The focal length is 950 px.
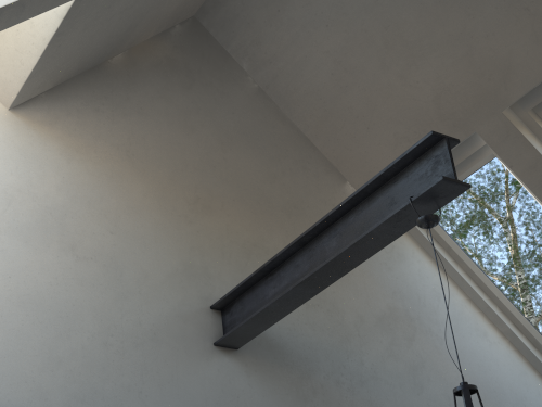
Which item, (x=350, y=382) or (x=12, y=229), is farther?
(x=350, y=382)

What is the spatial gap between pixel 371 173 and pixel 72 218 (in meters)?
1.91

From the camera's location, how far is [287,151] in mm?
5491

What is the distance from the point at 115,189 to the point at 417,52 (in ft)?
5.62

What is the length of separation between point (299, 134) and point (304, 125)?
55 millimetres

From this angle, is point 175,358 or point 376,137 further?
point 376,137

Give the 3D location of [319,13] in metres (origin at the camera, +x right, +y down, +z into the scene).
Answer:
(0.26, -1.00, 5.22)

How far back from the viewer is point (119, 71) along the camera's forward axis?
505 cm

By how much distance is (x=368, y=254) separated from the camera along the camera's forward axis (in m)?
3.86

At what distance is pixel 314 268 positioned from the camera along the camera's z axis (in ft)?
13.3

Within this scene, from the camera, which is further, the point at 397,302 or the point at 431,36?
the point at 397,302

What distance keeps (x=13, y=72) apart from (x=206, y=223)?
4.02ft

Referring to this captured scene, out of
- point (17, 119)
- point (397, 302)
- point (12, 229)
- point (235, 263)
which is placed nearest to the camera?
point (12, 229)

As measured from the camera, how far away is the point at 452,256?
5740 mm

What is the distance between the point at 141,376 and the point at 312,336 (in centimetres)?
107

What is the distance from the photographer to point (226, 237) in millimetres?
4886

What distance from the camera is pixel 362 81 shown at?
5293 millimetres

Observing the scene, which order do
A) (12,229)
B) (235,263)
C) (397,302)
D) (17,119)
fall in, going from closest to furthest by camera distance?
1. (12,229)
2. (17,119)
3. (235,263)
4. (397,302)

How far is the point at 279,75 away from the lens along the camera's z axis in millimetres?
5535

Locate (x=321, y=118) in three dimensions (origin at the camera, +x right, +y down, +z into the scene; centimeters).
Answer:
(28, -48, 554)

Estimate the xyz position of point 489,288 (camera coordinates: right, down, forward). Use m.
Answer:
(1.26, 0.50, 5.73)

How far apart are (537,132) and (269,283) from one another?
1.69m

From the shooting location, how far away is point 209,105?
5.31m
